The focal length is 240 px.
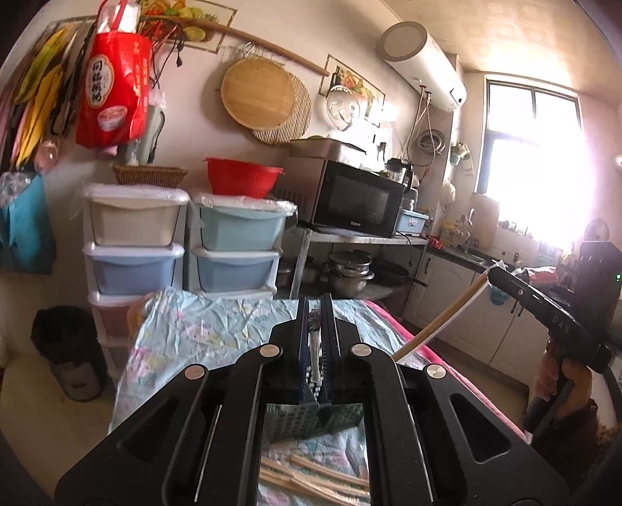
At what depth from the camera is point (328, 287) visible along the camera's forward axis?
127.7 centimetres

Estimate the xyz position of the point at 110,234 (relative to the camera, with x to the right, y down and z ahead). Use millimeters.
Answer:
(-573, -40, 510)

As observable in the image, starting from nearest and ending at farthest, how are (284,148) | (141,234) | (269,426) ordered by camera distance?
(269,426) < (141,234) < (284,148)

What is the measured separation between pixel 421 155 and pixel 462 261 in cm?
95.5

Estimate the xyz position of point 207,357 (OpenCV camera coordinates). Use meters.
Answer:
(-0.221, 0.235, 0.443)

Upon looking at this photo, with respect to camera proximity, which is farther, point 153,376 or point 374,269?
point 374,269

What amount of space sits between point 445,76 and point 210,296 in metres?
2.013

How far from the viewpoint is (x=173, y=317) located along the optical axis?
0.516m

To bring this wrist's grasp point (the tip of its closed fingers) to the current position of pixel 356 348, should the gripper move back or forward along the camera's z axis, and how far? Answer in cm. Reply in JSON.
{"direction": "back", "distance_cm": 5.3}

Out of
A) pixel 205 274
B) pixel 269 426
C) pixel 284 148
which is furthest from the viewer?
pixel 284 148

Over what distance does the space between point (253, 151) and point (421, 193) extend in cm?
148.9

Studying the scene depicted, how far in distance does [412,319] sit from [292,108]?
1689 millimetres

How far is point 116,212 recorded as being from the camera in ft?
1.624

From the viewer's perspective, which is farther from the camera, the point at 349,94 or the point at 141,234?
the point at 349,94

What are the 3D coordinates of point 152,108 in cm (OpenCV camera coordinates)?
(-57.5, -50.9, 62.4)

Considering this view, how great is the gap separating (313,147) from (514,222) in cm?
192.9

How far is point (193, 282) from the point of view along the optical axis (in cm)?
75.6

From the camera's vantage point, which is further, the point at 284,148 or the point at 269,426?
the point at 284,148

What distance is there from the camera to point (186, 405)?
5.2 cm

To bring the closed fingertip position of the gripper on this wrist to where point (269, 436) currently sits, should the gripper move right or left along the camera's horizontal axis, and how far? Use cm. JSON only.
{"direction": "left", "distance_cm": 6.4}

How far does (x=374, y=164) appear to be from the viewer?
158.1cm

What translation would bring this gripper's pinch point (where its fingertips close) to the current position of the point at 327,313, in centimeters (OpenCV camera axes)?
(0.8, -0.6, -2.9)

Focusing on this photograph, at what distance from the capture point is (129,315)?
52.6 cm

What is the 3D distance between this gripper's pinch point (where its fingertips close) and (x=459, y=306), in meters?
0.167

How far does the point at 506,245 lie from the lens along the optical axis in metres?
1.585

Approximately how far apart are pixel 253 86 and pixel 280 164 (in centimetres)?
40.9

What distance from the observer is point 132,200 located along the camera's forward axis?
505 millimetres
